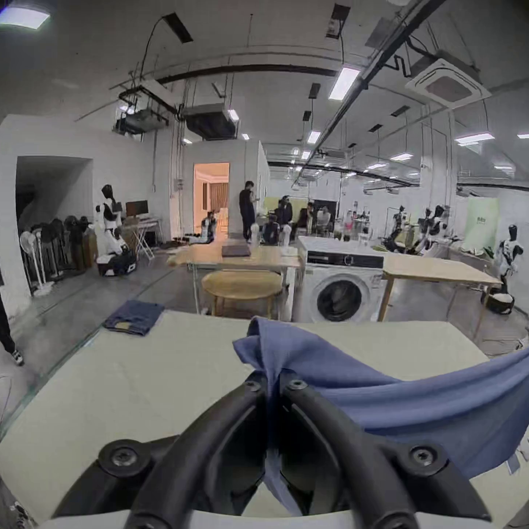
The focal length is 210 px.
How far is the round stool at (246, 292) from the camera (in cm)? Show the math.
Real size: about 57.4 cm
Edges: (206, 291), (276, 294)
Size in the image = sqrt((276 - 206)^2 + (294 - 291)^2) = 70 px
Depth = focal length * real size / size in the image = 210 * 57.4 / 70 = 172.2 cm
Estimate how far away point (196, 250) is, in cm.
169.0
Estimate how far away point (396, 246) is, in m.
5.586
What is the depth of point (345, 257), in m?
1.333
